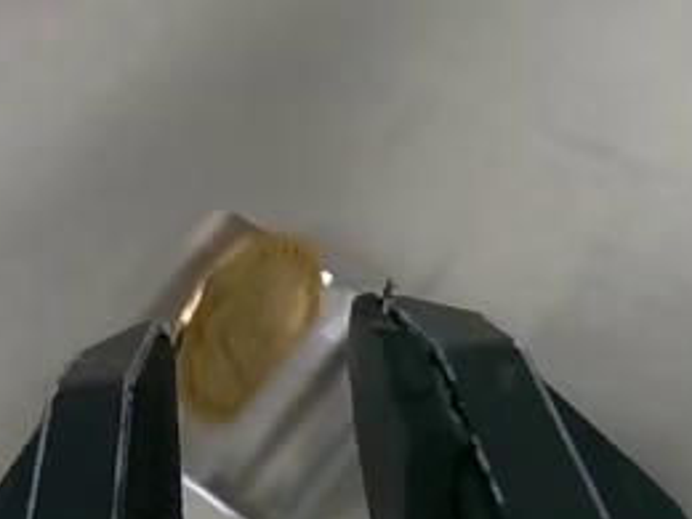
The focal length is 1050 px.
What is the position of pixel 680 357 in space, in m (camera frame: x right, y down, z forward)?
(0.043, 0.013, 0.146)

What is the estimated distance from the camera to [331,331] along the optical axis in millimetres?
128

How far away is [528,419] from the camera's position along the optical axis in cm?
7.4

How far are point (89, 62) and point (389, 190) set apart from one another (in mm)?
55

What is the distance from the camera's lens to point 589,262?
0.152 metres

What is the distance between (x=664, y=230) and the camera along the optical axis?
15.5 cm

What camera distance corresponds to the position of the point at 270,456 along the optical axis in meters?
0.122

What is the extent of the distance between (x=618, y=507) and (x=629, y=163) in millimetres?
98

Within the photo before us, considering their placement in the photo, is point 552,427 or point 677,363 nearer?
point 552,427

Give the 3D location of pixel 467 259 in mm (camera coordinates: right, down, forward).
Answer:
(16, 0, 150)

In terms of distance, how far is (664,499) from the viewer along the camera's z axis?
0.070 m

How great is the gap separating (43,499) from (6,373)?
0.270 ft

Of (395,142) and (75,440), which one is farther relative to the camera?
(395,142)

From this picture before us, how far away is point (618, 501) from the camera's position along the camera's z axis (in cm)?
6.9

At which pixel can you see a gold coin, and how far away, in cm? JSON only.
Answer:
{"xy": [251, 320], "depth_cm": 12.5}

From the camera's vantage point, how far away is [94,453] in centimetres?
7.1

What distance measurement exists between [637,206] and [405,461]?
9.1 cm

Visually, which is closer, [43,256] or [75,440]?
[75,440]
